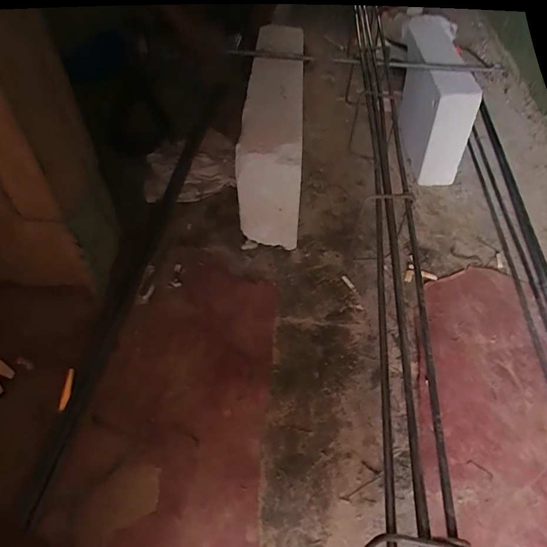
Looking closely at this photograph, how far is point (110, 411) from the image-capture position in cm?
57.2

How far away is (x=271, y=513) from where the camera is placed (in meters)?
0.50

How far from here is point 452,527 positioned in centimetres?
31.7

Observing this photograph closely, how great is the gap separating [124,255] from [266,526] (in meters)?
0.47

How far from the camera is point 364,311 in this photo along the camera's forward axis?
0.70 m

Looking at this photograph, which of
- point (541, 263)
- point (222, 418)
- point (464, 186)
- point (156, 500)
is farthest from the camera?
point (464, 186)

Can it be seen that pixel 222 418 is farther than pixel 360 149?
No

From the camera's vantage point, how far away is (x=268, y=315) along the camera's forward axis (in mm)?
688

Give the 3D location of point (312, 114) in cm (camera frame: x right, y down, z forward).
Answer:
(9.7, -39.4, 104.4)

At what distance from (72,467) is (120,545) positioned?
0.11 meters

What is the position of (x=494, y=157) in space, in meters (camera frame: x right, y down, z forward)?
(0.528, -0.278, 1.009)

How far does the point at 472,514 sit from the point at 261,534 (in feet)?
0.82

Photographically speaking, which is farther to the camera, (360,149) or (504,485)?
(360,149)

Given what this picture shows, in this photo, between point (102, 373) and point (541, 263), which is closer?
point (102, 373)

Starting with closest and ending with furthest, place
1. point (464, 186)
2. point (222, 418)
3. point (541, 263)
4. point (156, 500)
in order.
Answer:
point (156, 500) < point (222, 418) < point (541, 263) < point (464, 186)

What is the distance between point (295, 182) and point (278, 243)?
0.12 meters

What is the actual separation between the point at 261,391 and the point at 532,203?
72.4 centimetres

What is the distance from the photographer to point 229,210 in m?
0.86

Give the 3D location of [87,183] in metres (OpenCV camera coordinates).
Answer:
(-0.279, -0.135, 0.632)

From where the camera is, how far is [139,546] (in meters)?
0.48

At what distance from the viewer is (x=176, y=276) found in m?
0.74

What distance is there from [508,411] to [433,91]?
60.8cm

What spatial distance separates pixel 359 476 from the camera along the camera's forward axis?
0.53 meters
